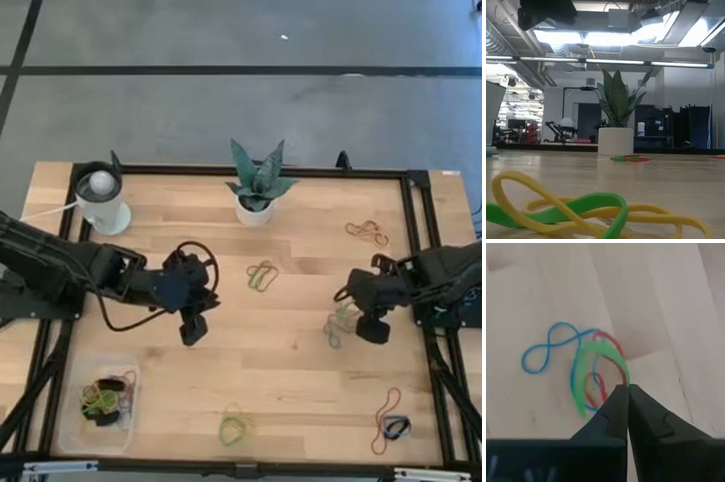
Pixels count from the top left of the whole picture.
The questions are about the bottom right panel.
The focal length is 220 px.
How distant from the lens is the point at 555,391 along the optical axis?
201 mm

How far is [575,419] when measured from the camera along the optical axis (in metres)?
0.202

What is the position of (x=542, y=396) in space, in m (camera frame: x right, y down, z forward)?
(-0.060, 0.031, 0.201)

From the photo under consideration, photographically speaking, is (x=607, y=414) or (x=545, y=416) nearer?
(x=607, y=414)

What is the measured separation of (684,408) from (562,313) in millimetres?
143

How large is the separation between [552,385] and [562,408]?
0.024 meters

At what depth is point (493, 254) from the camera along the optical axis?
19.5 centimetres

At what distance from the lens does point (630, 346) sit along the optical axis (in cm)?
19.9

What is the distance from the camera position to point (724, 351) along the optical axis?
199 mm

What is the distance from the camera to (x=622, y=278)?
0.641 feet

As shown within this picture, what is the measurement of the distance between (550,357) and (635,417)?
0.138 m

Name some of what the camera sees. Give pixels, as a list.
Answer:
- blue band (542,353)

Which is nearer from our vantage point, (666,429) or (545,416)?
(666,429)

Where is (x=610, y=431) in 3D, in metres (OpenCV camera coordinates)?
(0.001, 0.020, 0.062)

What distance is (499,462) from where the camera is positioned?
34mm

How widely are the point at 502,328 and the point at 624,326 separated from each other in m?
0.113

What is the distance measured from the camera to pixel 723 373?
20.0cm
